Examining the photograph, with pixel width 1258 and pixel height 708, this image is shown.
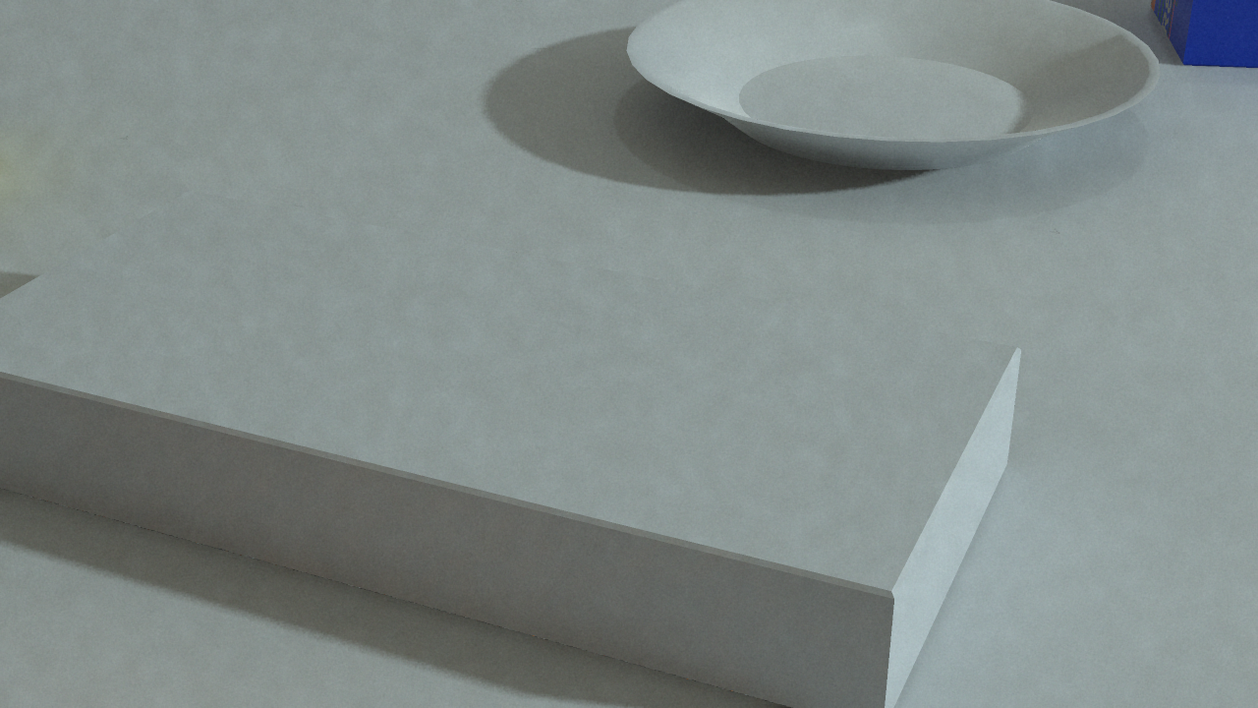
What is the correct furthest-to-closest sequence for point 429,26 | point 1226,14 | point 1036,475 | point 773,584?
1. point 429,26
2. point 1226,14
3. point 1036,475
4. point 773,584

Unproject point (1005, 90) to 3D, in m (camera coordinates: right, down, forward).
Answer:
(0.125, -0.088, 0.569)

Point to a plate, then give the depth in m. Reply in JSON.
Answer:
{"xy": [894, 74], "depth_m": 0.584}

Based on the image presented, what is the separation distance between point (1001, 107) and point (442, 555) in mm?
310

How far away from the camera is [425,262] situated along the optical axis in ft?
1.272

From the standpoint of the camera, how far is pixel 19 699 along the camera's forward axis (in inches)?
11.68

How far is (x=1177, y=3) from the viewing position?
2.028 feet

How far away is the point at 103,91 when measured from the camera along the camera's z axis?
1.895 ft

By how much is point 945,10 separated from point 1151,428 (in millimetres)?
269

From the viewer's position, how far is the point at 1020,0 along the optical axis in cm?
60.3

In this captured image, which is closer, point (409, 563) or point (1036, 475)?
point (409, 563)

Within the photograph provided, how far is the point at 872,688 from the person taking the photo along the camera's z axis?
285 millimetres

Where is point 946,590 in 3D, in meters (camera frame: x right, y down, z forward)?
(0.060, 0.045, 0.323)

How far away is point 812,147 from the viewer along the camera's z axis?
0.508 meters

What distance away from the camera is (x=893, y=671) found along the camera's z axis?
0.943 ft

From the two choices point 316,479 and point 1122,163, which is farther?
point 1122,163

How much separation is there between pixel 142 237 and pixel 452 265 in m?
0.075

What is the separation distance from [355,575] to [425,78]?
301 millimetres
